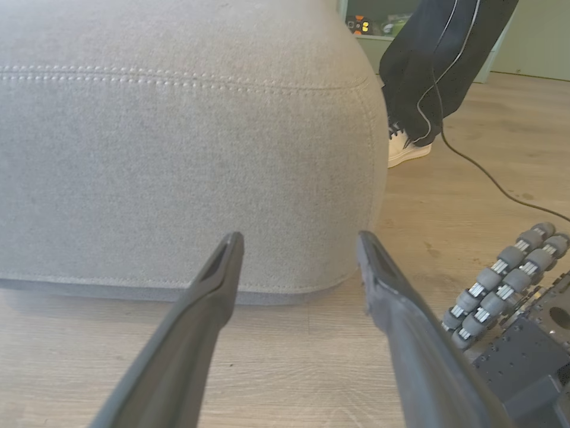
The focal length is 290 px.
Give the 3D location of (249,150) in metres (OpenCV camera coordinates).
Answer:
(-0.028, -0.050, 0.231)

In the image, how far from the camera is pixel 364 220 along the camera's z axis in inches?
11.78

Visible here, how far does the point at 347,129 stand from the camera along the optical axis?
0.237 m

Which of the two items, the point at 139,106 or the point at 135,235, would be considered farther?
the point at 135,235

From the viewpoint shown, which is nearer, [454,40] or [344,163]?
[344,163]

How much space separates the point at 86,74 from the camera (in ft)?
0.731

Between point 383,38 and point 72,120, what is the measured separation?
1640mm

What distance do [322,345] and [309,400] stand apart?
74 mm

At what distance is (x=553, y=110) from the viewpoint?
1232 mm

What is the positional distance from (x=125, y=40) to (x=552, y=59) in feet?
7.632

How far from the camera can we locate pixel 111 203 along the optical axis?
10.46 inches

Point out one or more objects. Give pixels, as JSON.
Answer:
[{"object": "black cable", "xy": [523, 201]}]

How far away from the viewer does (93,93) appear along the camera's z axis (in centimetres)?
22.3

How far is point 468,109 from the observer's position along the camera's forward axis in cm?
116.9

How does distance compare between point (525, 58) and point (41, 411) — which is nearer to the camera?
point (41, 411)

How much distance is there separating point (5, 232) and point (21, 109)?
142 mm

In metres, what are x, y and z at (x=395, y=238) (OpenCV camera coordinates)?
(0.229, 0.051, 0.593)

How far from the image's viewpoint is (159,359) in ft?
0.227
